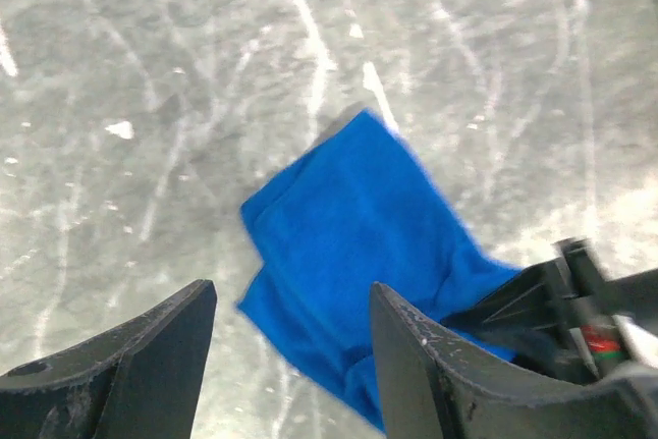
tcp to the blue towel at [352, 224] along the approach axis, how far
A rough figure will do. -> about 12cm
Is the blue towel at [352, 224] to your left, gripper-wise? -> no
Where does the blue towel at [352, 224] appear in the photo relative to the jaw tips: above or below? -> above
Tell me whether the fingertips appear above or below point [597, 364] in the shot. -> above
